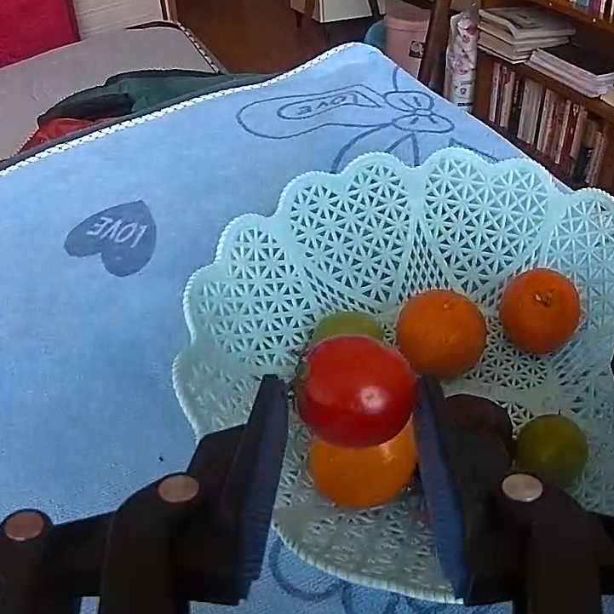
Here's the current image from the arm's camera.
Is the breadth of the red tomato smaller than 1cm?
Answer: no
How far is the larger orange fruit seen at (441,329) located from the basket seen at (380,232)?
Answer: 7.7cm
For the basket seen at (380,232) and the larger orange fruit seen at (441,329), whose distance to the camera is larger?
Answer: the basket
